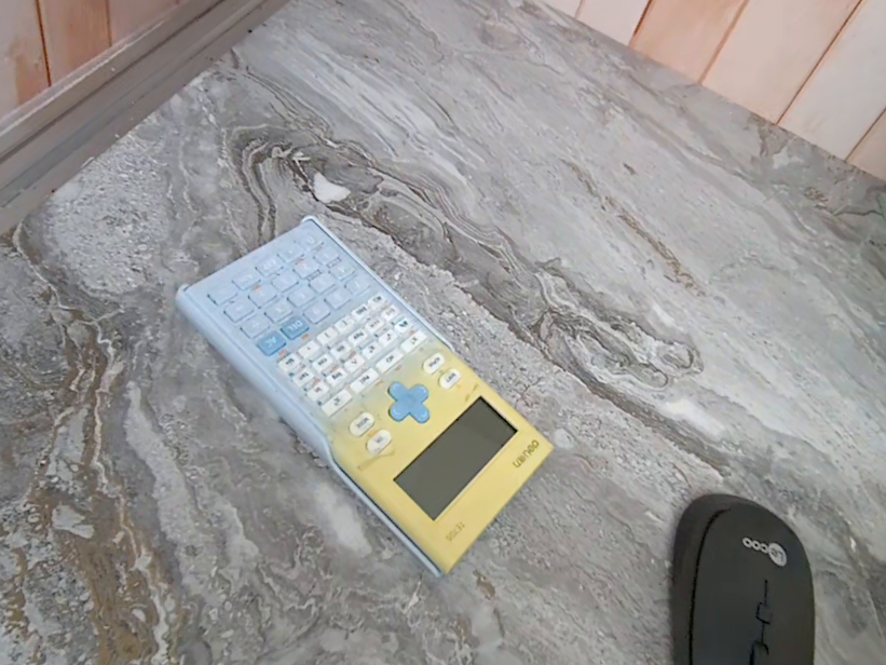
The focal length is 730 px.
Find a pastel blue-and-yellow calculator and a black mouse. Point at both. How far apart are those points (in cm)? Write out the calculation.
Pastel blue-and-yellow calculator: pixel (387, 403), depth ≈ 31.0 cm
Black mouse: pixel (739, 560), depth ≈ 30.2 cm
Gap in the image plane ≈ 15.9 cm
Depth gap = 31.0 − 30.2 = 0.8 cm
Total distance = √(gap in the image plane² + depth gap²) = √(15.9² + 0.8²) = 15.9 cm
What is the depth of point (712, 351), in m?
0.414
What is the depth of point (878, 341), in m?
0.466
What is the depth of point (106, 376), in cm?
29.7
